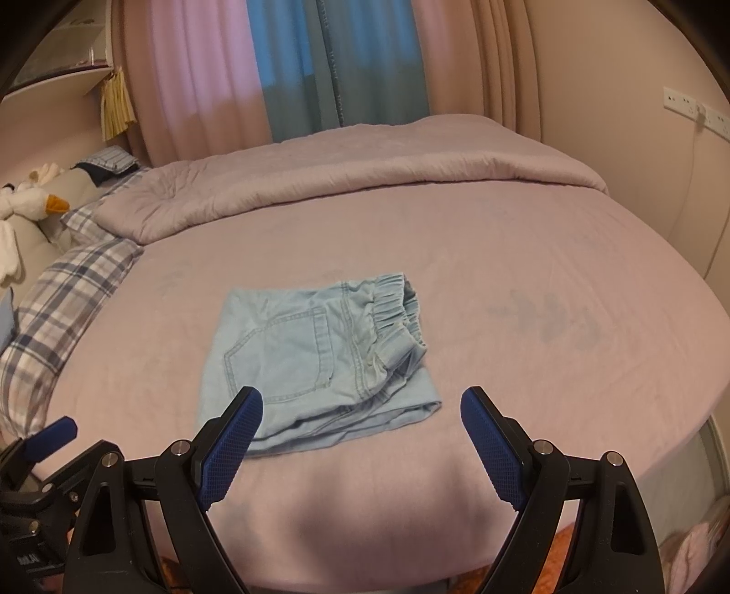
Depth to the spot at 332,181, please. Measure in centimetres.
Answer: 63.4cm.
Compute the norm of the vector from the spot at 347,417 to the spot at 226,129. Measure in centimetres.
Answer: 153.1cm.
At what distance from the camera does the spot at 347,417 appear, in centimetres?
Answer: 21.3cm.
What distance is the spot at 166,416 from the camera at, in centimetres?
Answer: 25.1cm.
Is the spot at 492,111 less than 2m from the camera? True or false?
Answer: True.
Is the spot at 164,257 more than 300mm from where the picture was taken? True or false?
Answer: True.
